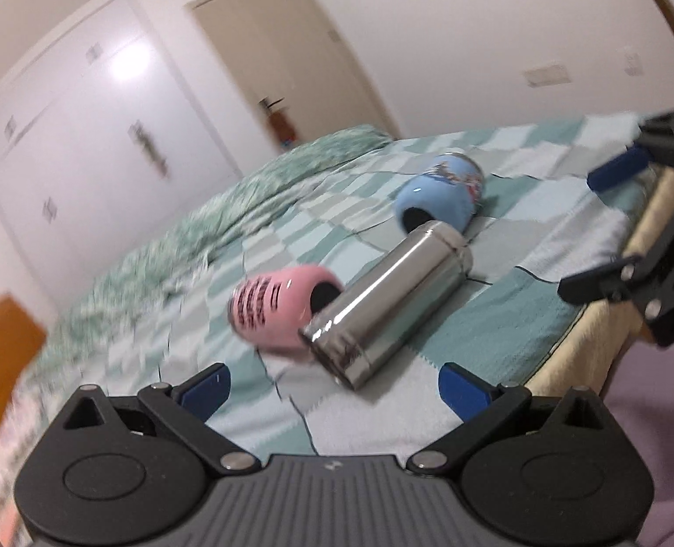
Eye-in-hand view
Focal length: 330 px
Q1. Does the camera see the surface at 442,174 from a shorter distance than the surface at 290,186?
A1. Yes

Q2. Quick one: the surface at 545,175 nearer the lens than the surface at 241,21?
A2. Yes

Q3. Report the depth value at the surface at 133,51.
A3. 154.1 centimeters

Q4. How far is the surface at 146,374 from where the picture was taken?
A4. 46.9 centimeters

